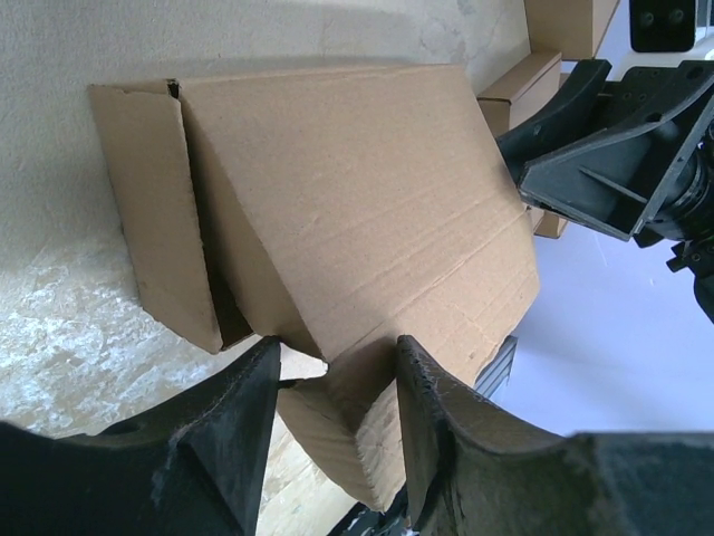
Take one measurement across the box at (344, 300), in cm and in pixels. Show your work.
True size ≈ 14.6 cm
Opposite edges: (287, 72), (394, 494)
Size in the image = √((394 − 287)² + (494 − 72)²) = 435 px
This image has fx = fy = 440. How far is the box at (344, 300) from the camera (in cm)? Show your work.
Depth = focal length × true size ÷ size in the image = 440 × 14.6 ÷ 435 = 14.8 cm
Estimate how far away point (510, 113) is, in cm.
37.3
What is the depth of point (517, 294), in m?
0.227
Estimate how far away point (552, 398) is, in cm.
74.3
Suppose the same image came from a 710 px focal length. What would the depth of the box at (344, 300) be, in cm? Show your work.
Depth = focal length × true size ÷ size in the image = 710 × 14.6 ÷ 435 = 23.8 cm
